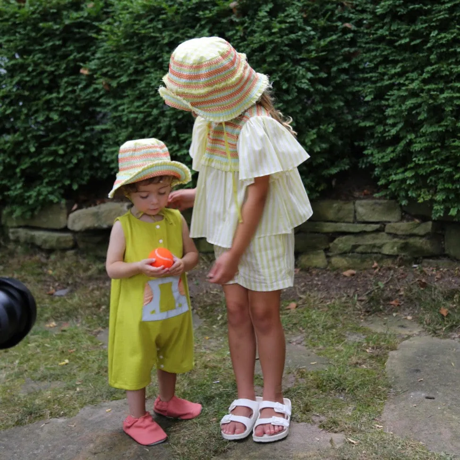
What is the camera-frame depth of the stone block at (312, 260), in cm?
473.0
